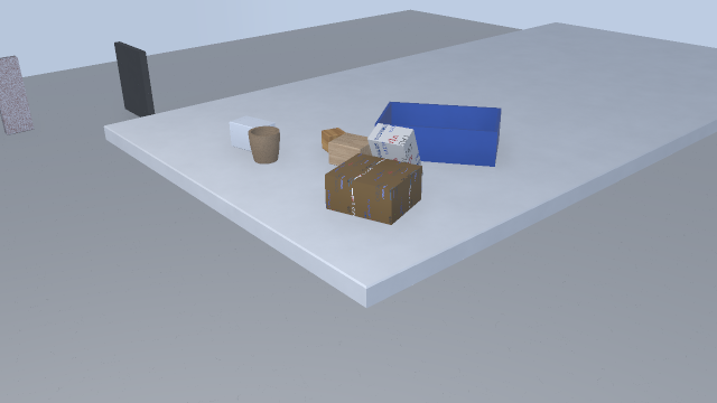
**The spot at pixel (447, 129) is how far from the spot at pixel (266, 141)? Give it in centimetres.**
~28.7 cm.

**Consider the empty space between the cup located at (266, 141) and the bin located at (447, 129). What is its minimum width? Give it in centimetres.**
~15.3 cm.

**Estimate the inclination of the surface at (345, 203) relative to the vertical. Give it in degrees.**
~0°.

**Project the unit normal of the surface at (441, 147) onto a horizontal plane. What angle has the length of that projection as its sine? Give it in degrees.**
~90°.

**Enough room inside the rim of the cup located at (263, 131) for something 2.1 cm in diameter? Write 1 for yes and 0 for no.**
1

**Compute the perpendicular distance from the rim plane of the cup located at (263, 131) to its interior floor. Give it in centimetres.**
~4.3 cm.

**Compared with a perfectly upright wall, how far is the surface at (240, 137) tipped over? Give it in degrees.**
~0°.

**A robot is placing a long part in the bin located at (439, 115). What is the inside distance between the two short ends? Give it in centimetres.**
~18.4 cm.

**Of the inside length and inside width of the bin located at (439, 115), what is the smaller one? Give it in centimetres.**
~11.4 cm.

